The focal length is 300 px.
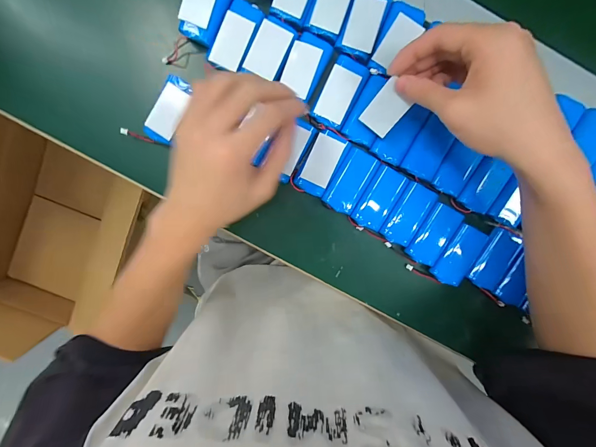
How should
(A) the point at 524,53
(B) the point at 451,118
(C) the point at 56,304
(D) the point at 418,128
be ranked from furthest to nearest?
(C) the point at 56,304
(D) the point at 418,128
(B) the point at 451,118
(A) the point at 524,53

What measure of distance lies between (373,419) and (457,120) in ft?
0.743

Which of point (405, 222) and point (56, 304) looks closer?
point (405, 222)

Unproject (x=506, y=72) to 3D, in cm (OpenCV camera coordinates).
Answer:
(14.0, -10.1, 20.2)

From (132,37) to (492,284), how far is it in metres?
0.898

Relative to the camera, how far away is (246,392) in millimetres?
232

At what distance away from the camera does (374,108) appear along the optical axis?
0.289m

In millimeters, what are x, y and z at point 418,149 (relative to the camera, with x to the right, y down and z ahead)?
(127, -79, 320)

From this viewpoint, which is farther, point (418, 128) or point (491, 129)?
point (418, 128)

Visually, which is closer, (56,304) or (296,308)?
(296,308)

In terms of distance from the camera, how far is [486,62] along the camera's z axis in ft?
0.685

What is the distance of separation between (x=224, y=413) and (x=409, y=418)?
13.1 centimetres

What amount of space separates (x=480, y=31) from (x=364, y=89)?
0.118 metres

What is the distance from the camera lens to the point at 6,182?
59.9 cm

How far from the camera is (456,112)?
0.228 meters

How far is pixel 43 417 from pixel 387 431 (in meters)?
0.288

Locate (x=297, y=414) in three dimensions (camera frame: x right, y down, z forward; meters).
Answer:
(0.000, 0.135, 0.213)

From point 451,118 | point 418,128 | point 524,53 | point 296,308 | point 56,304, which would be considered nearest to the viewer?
point 524,53

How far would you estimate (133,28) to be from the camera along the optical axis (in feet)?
2.380

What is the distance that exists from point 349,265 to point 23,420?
0.337m

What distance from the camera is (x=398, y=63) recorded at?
0.844ft

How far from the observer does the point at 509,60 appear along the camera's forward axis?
199 millimetres

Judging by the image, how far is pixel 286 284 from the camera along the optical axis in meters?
0.396
